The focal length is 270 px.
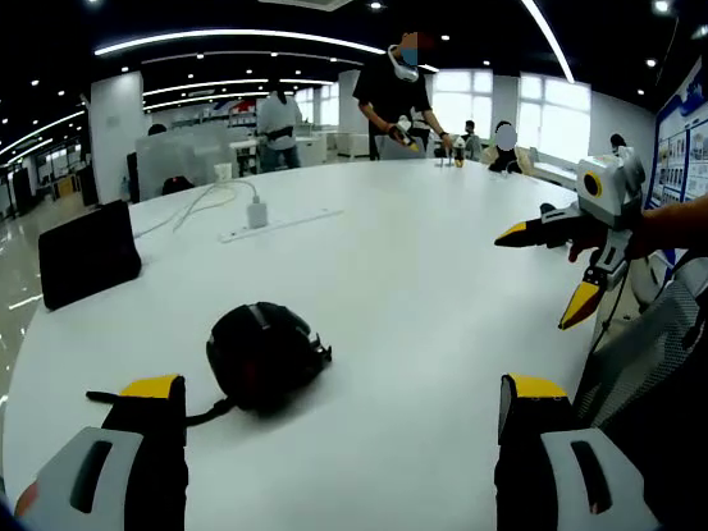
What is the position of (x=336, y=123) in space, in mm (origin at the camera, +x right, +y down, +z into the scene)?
(-437, -3497, 6010)

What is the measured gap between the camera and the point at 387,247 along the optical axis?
0.49 m

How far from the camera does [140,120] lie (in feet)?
10.17

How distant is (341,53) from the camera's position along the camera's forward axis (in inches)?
169.25

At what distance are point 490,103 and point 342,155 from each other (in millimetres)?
3577

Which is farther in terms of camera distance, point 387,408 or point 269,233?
point 269,233

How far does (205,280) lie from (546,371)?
1.598ft

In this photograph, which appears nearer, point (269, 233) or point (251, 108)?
point (269, 233)

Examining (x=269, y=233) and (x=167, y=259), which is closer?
(x=167, y=259)

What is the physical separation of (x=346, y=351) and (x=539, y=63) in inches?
226.36

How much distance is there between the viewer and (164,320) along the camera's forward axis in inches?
11.59

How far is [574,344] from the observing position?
0.26 m

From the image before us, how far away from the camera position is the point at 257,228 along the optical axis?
559mm

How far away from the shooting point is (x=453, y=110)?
198.76 inches

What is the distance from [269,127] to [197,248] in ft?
8.64

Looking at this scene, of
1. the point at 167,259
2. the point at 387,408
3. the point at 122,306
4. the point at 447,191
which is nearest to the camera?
the point at 387,408

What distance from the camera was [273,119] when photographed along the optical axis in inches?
99.92

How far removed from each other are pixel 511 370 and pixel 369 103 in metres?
1.67

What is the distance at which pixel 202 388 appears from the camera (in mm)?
217

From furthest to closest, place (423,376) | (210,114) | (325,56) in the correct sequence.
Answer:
(210,114), (325,56), (423,376)

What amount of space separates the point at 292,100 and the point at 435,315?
306.9 cm

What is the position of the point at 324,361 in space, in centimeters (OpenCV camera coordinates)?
(-3.0, 9.8, 26.3)

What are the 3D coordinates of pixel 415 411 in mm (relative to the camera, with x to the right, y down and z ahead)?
(56, 133, 217)
